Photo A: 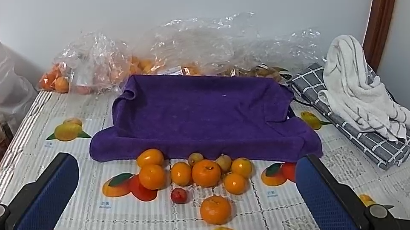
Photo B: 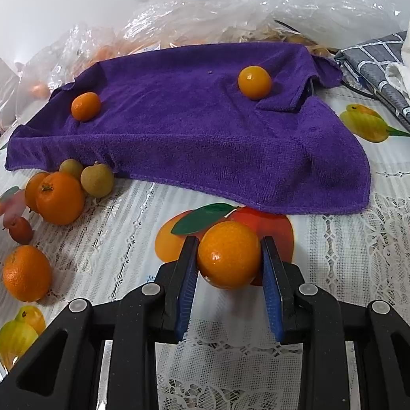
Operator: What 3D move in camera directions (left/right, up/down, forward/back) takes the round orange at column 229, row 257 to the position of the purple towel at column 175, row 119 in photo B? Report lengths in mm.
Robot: 52 mm left; 91 mm up; 127 mm forward
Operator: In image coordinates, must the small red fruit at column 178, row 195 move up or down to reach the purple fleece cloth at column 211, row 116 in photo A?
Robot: up
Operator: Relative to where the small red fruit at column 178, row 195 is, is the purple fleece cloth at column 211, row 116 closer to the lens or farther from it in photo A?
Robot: farther
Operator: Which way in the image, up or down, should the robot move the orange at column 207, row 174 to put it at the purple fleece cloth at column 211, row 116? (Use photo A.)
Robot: up
